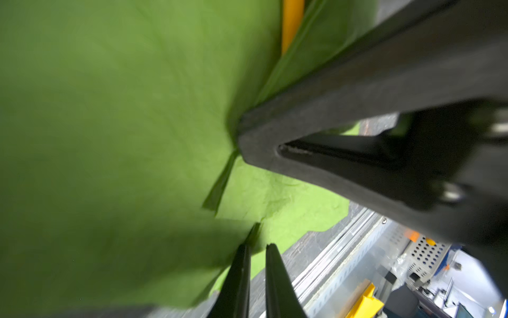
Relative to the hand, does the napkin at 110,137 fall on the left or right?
Left

